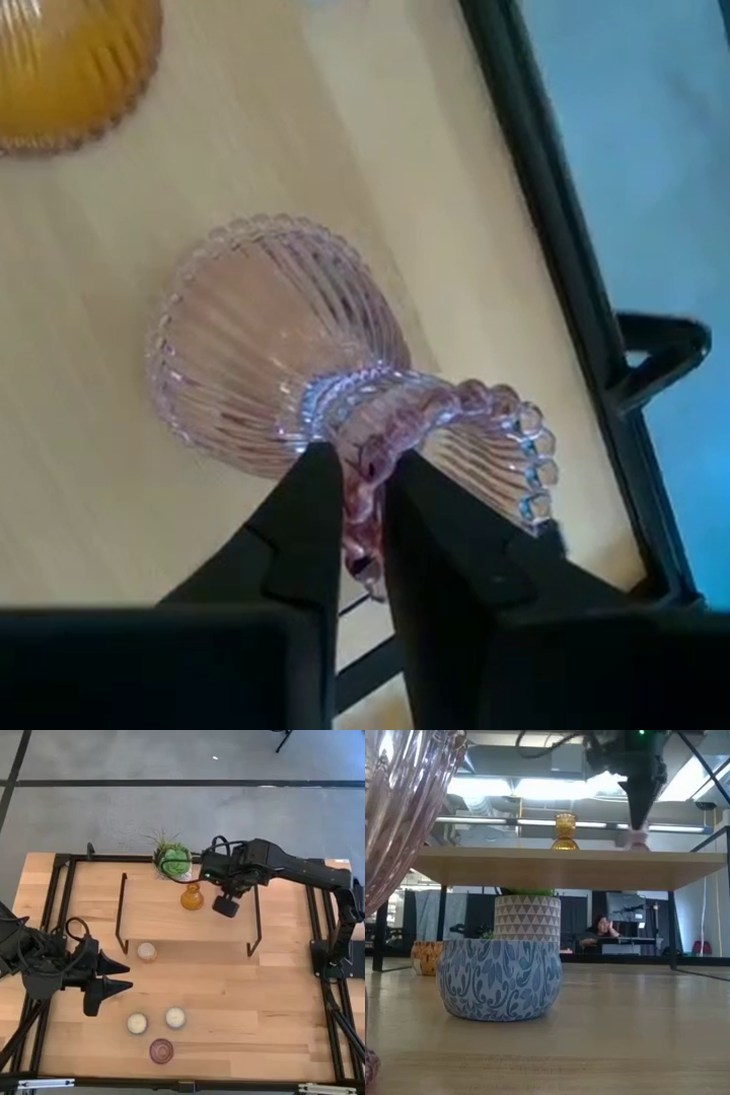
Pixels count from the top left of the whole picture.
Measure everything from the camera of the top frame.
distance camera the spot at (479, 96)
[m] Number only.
0.364
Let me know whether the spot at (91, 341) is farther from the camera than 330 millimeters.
no
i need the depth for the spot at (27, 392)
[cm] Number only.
16.1
